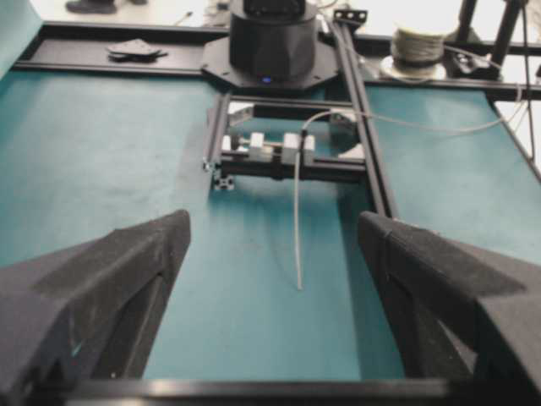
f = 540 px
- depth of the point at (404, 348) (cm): 13.0
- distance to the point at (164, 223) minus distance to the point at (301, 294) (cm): -31.0
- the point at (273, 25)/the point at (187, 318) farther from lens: point at (273, 25)
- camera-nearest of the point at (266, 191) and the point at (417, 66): point at (266, 191)
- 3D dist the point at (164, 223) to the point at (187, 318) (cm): 30.1
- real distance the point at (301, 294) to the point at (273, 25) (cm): 40.8
